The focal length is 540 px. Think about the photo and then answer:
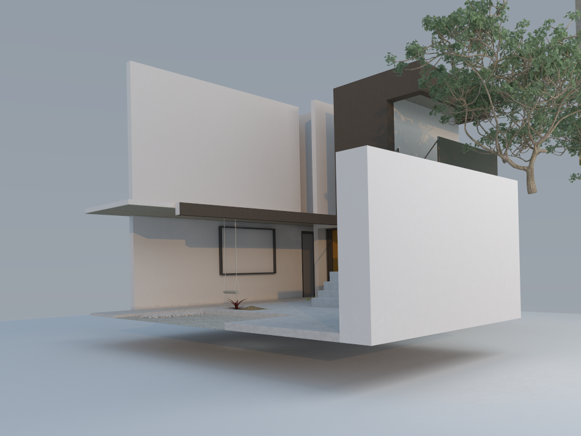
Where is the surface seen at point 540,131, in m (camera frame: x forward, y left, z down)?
(11.73, -5.33, -1.83)

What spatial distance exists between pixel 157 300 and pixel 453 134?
972 cm

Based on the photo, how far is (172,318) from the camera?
10.4 meters

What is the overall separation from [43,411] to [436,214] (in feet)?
18.1

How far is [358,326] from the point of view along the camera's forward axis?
21.0 feet

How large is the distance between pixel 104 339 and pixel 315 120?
8419 millimetres

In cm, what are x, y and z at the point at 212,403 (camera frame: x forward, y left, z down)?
(619, 92, 218)

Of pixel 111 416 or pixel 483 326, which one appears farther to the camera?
pixel 483 326

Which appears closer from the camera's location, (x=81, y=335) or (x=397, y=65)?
(x=397, y=65)

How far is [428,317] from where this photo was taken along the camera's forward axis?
713 centimetres

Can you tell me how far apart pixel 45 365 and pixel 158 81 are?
288 inches

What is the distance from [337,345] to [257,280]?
4758 mm

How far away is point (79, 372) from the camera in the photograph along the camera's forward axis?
27.4ft

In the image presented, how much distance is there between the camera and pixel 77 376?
8016 mm

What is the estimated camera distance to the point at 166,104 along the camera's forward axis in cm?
1351

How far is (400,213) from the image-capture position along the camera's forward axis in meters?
6.84

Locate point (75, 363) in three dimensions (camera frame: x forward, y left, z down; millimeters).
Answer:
(9182, 3732, 2521)

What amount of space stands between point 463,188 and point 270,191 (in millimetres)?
8288

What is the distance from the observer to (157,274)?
1287 cm

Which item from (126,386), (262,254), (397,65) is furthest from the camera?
(262,254)

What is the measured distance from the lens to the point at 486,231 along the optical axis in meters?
8.46

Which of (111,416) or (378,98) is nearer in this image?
(111,416)

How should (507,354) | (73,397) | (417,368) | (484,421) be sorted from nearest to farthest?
(484,421), (73,397), (417,368), (507,354)
